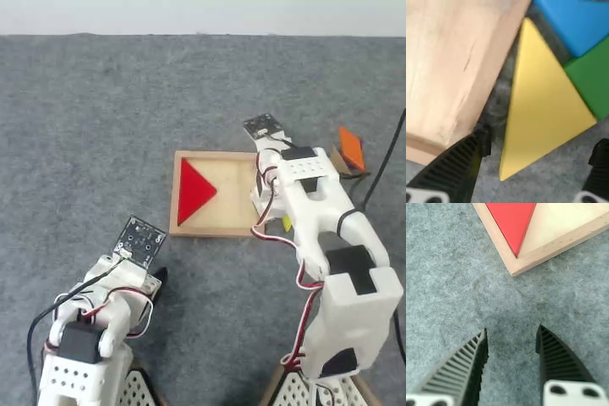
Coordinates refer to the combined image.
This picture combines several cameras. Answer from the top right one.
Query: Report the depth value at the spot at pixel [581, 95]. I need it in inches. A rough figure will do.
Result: 4 inches
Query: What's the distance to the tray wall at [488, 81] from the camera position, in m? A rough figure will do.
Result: 0.10 meters
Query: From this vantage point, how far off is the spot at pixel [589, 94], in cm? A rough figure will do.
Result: 10 centimeters
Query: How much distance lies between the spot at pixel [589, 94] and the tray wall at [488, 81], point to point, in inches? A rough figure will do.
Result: 2 inches
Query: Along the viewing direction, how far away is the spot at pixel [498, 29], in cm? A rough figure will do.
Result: 9 centimeters
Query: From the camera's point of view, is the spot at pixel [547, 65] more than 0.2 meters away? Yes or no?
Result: no
